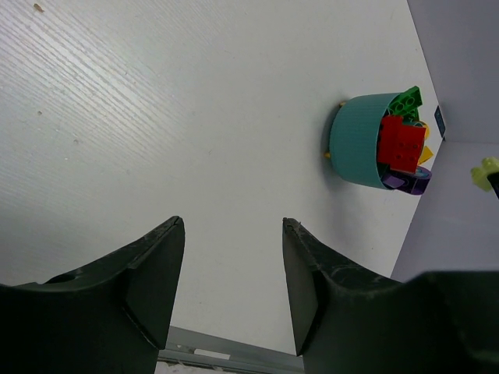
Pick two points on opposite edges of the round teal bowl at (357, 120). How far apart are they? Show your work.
Physical size: about 13.7 cm
Edges: (358, 183), (366, 95)
Size in pixels = sqrt((366 - 358)^2 + (183 - 95)^2) = 88 px
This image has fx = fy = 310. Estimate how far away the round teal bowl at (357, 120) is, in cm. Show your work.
Distance from the camera = focal length * physical size / size in pixels = 310 * 13.7 / 88 = 48.3 cm
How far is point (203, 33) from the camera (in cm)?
32.9
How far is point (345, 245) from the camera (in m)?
0.601
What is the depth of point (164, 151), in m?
0.324
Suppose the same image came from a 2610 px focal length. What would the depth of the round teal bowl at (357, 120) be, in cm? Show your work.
Distance from the camera = focal length * physical size / size in pixels = 2610 * 13.7 / 88 = 406.3 cm
